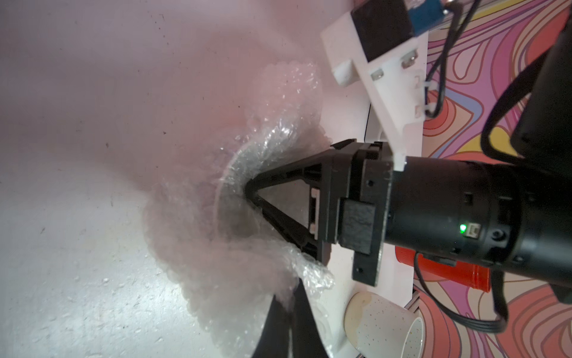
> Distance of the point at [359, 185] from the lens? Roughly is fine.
About 105 millimetres
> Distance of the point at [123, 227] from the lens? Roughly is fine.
About 143 millimetres
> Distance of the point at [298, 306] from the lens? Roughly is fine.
About 75 millimetres
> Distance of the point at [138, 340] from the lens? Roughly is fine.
About 154 millimetres
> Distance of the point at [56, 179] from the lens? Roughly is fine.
About 120 millimetres
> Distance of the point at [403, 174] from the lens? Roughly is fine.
About 116 millimetres
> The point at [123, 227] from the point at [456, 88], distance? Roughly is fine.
About 719 millimetres
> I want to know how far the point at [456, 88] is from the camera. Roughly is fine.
About 518 millimetres
